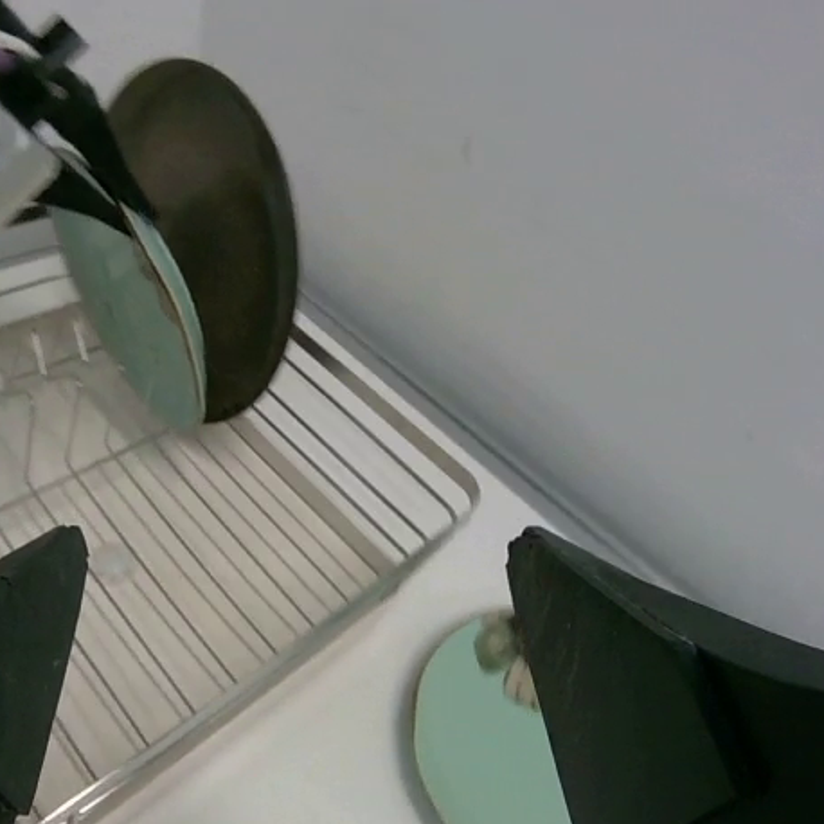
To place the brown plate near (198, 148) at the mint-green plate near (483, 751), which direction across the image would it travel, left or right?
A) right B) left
A
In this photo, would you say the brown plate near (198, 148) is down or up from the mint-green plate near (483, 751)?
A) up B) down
A
